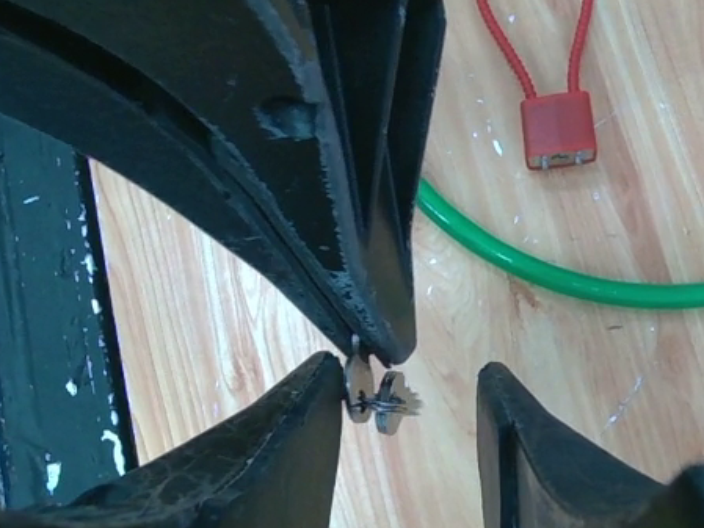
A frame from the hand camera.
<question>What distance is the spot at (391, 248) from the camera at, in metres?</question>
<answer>Approx. 0.142 metres</answer>
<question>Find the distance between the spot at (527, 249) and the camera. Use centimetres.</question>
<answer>Approx. 32.0 centimetres</answer>
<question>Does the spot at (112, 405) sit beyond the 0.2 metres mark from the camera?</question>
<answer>Yes</answer>
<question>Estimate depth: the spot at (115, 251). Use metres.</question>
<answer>Approx. 0.368 metres</answer>
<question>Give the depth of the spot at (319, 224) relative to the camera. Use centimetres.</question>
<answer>Approx. 11.3 centimetres</answer>
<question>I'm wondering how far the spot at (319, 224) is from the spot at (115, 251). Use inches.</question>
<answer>Approx. 11.0 inches</answer>
